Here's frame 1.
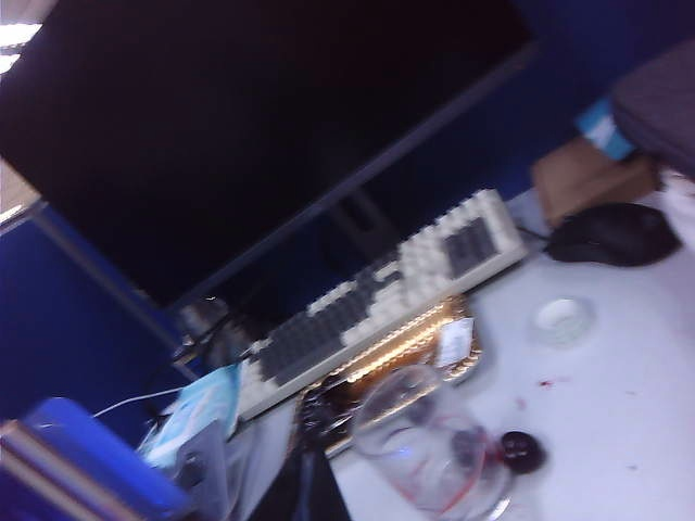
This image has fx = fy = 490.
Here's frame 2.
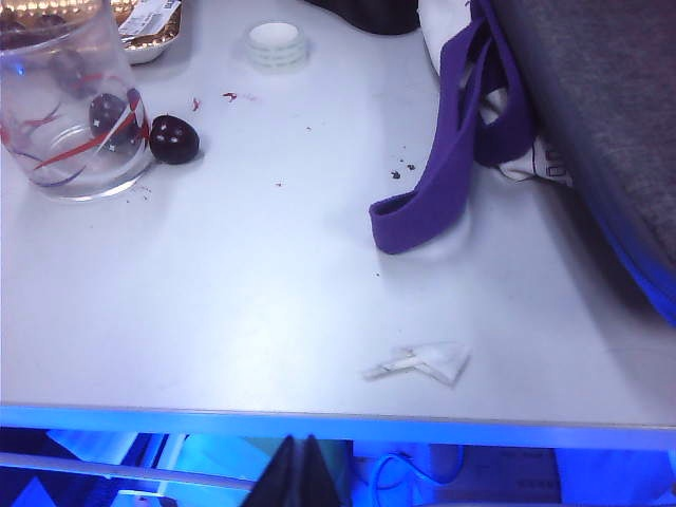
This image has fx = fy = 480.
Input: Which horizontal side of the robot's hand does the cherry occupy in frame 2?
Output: left
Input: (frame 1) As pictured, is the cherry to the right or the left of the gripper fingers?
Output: right
